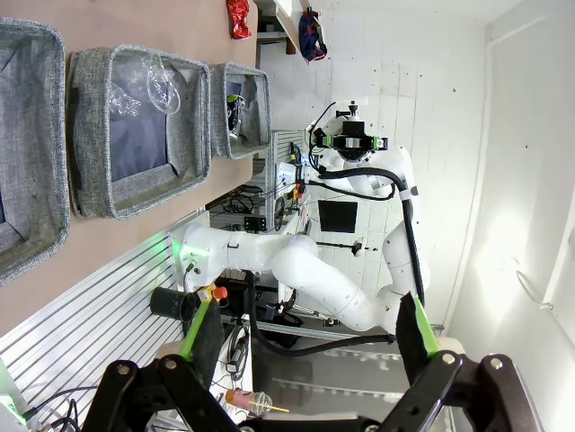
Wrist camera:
* **how much farther the spot at pixel x=469, y=140 is than the baskets located at x=85, y=135 (m):** 2.81
* **measured distance the spot at pixel x=327, y=86 to the baskets located at x=85, y=135 (m):** 3.48
* **farther from camera (the spot at pixel x=267, y=170 vs the spot at pixel x=190, y=400):** spot at pixel x=267, y=170
